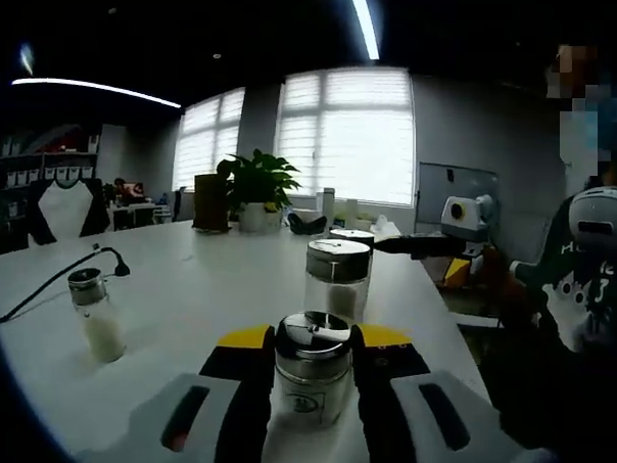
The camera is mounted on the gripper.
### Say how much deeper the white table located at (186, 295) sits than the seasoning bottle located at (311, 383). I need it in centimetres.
20.4 cm.

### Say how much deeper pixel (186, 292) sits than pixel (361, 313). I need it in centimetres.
12.2 cm.

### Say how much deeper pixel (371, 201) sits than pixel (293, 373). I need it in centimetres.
217.7 cm.

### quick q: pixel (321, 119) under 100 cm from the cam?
No.

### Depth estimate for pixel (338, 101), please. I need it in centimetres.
226.2 cm.

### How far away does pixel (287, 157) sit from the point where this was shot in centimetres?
259.0 cm.

